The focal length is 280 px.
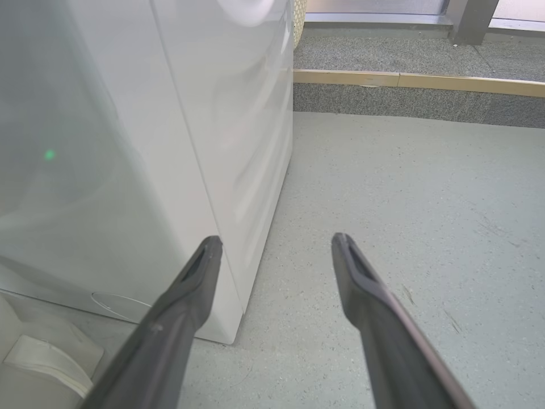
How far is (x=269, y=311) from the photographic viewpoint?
1.362 ft

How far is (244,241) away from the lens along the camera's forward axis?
0.355 meters

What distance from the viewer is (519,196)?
54.1cm

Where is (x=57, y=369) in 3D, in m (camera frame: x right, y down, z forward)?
(-0.172, 0.132, 0.217)

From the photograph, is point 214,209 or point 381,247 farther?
point 381,247

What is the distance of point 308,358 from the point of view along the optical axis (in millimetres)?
367

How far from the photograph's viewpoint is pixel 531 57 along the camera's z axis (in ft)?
2.317

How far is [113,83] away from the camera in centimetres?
11.8

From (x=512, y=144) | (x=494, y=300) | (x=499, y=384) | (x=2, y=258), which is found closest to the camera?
(x=2, y=258)

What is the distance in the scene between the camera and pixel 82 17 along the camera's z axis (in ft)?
0.323

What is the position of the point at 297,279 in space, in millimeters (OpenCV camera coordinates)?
(39, 120, 447)

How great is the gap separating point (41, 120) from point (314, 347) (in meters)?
0.378

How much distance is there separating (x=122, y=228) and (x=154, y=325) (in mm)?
136

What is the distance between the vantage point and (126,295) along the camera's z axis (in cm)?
28.2

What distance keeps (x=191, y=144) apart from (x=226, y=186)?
7.9 cm

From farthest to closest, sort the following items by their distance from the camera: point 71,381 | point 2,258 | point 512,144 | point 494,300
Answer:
1. point 512,144
2. point 494,300
3. point 2,258
4. point 71,381

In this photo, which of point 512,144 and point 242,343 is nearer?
point 242,343

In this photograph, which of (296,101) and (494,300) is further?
(296,101)

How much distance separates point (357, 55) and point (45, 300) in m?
0.866

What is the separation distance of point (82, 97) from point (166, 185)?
0.065 metres

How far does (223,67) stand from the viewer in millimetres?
223

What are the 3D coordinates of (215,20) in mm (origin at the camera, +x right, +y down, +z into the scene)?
(-41, -130, 196)

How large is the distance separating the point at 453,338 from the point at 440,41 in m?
0.822
